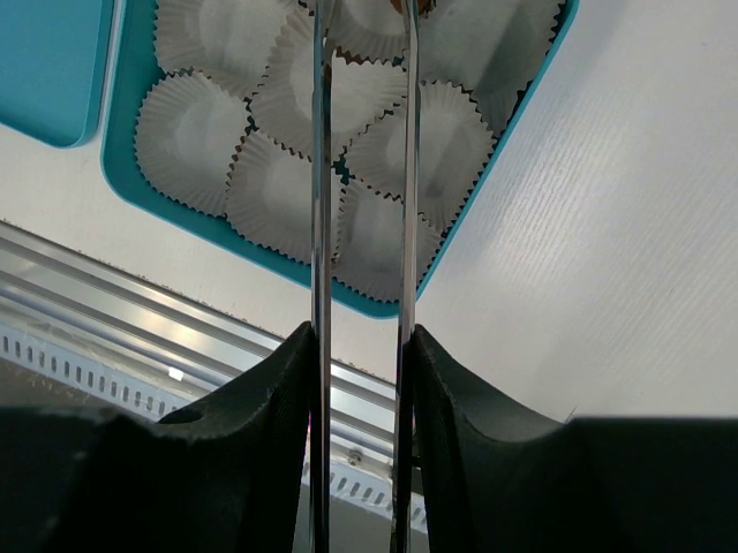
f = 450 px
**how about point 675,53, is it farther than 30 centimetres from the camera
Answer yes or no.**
No

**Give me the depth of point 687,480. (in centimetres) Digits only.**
3.1

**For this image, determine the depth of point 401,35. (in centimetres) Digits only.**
22.1

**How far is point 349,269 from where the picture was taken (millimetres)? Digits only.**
262

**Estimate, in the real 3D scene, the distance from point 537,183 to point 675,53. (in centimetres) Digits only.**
8.7

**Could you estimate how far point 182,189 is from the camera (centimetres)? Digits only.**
27.0

